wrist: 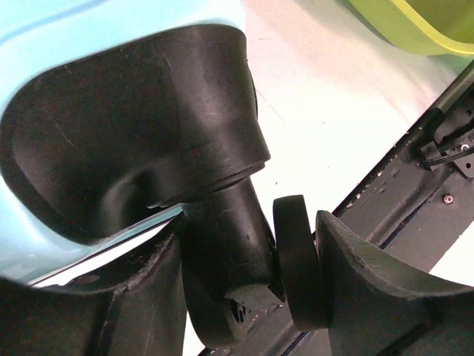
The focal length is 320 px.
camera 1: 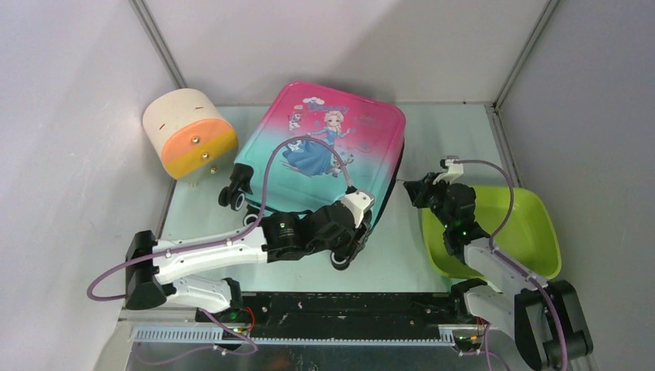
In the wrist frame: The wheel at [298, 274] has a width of 14 millimetres.
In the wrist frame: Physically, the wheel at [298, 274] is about 52 millimetres in length.
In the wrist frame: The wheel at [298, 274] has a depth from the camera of 116 millimetres.
